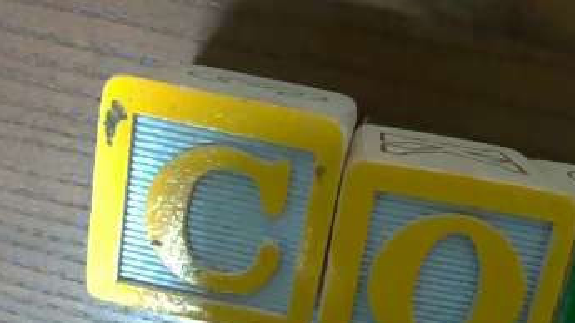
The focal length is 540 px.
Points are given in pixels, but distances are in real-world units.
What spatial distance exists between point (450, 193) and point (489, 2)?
0.132ft

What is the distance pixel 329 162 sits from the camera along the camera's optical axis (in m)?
0.065

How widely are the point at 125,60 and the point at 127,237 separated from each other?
3.8cm

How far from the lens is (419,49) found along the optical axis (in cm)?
9.0

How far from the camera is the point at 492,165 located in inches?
2.84

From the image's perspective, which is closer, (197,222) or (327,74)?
(197,222)

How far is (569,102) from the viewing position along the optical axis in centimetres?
8.7

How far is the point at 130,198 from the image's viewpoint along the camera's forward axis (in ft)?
0.232

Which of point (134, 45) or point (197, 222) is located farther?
point (134, 45)

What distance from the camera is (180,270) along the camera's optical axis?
7.1 cm

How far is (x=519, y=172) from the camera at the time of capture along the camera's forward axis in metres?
0.070

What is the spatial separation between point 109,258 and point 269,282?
2.1 cm

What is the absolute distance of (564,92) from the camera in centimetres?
8.7

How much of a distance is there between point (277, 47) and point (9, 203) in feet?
0.191

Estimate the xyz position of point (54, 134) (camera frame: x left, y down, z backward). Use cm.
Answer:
(4.1, -0.5, -10.3)

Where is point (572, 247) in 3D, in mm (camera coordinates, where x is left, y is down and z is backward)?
(-35, 11, -63)

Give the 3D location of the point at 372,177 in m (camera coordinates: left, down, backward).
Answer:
(-0.010, 0.002, -0.064)

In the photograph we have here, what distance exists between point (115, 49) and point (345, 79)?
1.56 inches

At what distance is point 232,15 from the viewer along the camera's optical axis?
9.4cm

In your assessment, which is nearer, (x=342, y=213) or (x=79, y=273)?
(x=342, y=213)
